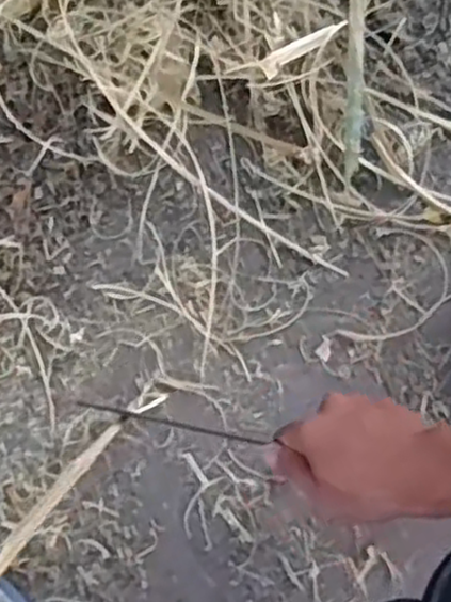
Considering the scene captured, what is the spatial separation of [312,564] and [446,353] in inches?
8.75

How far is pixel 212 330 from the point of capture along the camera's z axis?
0.76 meters

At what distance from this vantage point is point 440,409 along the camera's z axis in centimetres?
73.1

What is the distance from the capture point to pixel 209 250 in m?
0.76

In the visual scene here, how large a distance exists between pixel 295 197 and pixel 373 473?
0.33 metres

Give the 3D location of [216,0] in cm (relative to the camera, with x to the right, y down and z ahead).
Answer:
(-0.9, -28.8, 71.7)

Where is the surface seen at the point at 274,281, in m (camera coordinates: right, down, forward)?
(0.049, -0.020, 0.762)

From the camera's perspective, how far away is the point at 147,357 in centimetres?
76.4

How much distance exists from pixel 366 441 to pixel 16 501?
364 mm

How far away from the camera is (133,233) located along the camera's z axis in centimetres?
77.3

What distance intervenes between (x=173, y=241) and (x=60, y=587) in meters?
0.32

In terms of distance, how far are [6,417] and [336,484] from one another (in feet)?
1.17

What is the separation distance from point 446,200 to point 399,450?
0.31 meters

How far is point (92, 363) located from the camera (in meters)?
0.77

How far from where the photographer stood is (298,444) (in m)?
0.56

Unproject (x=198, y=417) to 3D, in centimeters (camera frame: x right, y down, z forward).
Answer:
(-2.3, 10.6, 75.0)

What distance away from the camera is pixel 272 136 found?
763 mm

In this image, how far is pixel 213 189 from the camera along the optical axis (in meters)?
0.75
